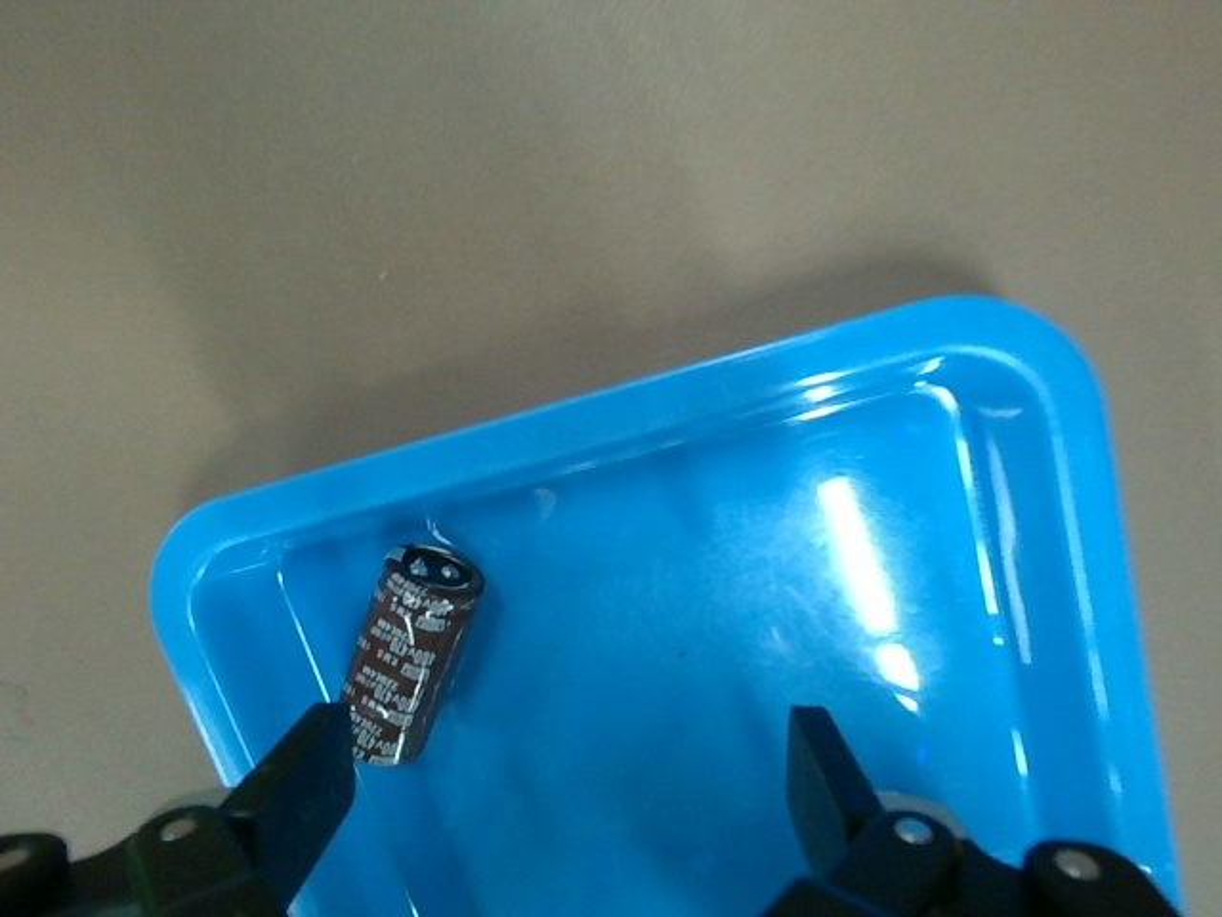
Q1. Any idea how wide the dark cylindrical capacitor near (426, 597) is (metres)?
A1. Roughly 0.027 m.

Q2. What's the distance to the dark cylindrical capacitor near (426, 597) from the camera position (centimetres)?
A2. The camera is 20.5 cm from the dark cylindrical capacitor near (426, 597).

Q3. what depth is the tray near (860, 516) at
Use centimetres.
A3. Roughly 21.6 cm from the viewpoint.

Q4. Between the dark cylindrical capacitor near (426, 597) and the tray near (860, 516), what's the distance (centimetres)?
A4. Estimated: 12.6 cm.

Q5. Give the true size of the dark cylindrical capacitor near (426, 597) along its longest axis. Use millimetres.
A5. 66 mm, roughly.

